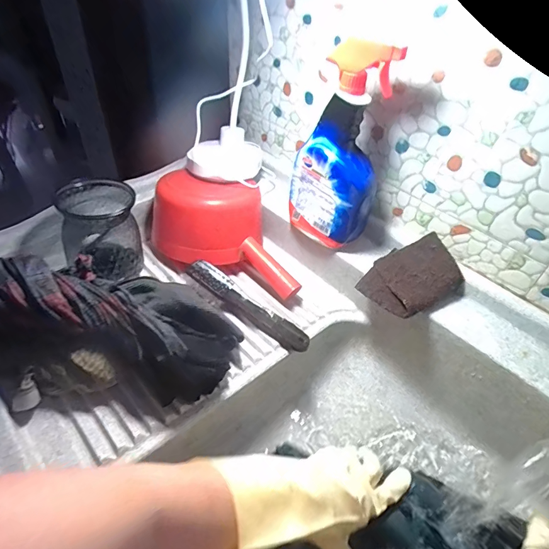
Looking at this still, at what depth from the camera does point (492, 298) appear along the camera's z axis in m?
0.493

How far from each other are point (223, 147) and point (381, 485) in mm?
577

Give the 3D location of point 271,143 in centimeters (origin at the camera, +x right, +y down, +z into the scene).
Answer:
(-0.6, -23.9, 69.5)

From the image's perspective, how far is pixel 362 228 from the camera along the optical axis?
1.878ft

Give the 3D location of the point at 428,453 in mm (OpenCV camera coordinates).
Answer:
(219, 255, 544)

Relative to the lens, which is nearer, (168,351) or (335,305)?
(168,351)

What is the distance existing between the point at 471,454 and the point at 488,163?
1.266ft

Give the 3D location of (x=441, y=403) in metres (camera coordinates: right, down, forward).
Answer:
(0.239, 0.185, 0.547)

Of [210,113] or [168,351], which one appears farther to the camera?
[210,113]

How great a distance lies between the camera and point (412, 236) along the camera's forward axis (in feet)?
1.843

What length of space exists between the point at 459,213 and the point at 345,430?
1.131 ft

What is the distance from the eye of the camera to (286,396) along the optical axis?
21.95 inches

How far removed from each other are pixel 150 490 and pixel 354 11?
547 mm

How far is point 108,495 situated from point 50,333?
213 millimetres

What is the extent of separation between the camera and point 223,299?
55.1cm

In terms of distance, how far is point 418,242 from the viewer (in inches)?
21.27

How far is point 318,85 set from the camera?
559 millimetres

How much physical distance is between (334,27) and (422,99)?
152 millimetres

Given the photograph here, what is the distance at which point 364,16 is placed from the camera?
468 millimetres

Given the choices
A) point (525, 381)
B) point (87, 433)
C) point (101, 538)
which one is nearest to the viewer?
point (101, 538)

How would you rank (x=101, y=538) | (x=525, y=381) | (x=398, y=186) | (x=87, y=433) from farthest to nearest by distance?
(x=398, y=186), (x=525, y=381), (x=87, y=433), (x=101, y=538)

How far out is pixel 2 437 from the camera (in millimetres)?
362

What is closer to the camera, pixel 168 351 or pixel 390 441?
pixel 168 351
